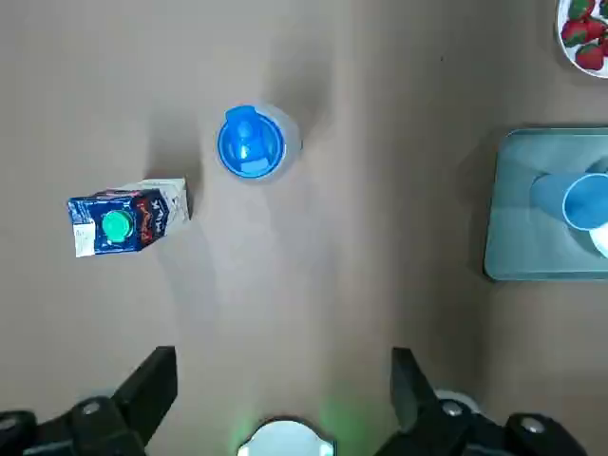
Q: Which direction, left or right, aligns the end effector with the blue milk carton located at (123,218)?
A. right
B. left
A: B
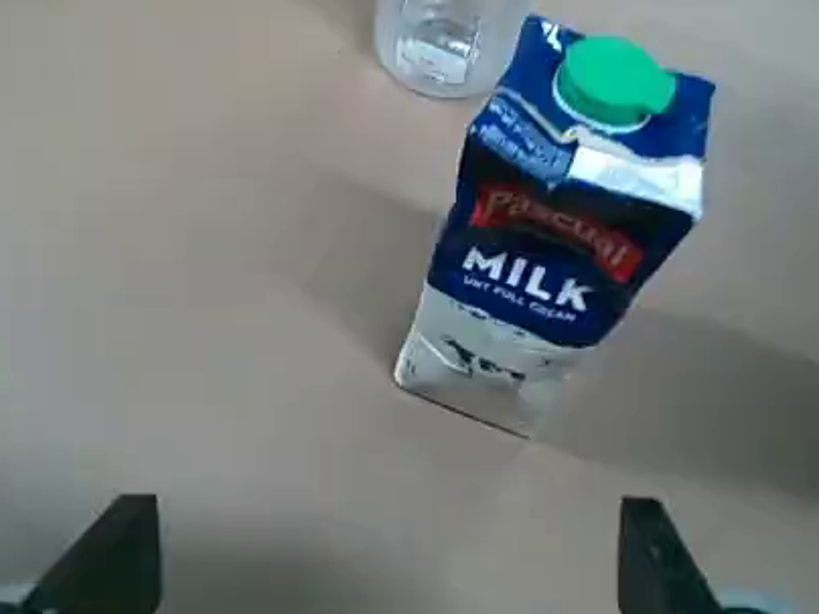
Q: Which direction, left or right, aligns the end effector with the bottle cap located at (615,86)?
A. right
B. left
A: A
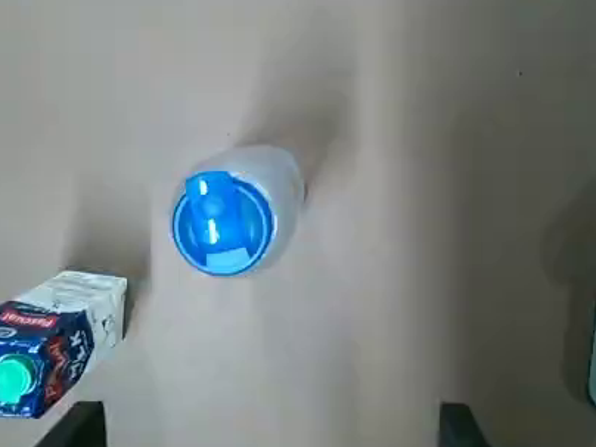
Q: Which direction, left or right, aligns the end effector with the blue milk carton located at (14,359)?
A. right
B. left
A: B
